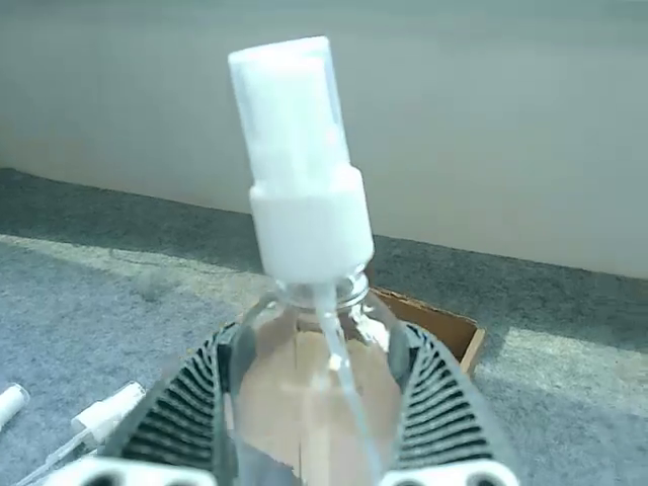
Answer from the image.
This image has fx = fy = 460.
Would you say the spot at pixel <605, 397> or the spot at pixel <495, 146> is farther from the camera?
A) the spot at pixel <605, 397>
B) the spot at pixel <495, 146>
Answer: B)
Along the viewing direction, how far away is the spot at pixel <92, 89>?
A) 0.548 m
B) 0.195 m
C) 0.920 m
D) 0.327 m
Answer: A)
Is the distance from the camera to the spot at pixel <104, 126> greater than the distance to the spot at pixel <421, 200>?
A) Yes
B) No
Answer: A)
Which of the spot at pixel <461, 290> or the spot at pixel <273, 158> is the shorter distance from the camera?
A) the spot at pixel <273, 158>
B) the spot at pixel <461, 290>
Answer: A)
